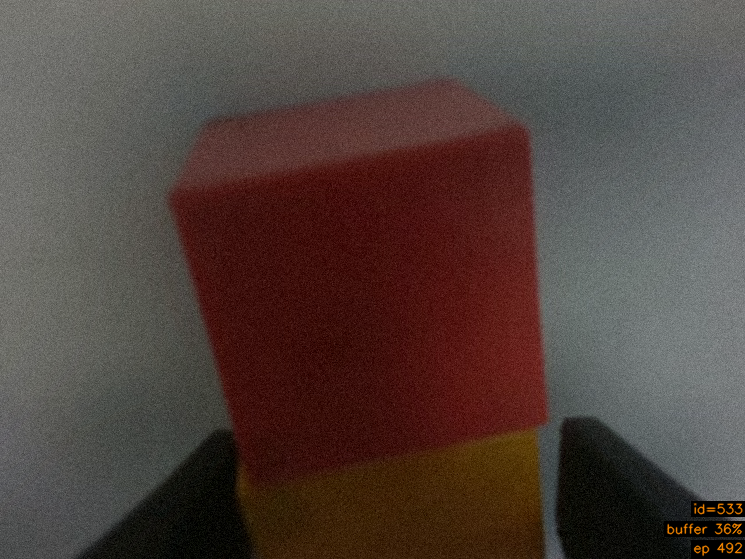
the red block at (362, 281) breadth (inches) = 1.6
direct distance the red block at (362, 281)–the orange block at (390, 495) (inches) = 1.4
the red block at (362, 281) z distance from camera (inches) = 3.4
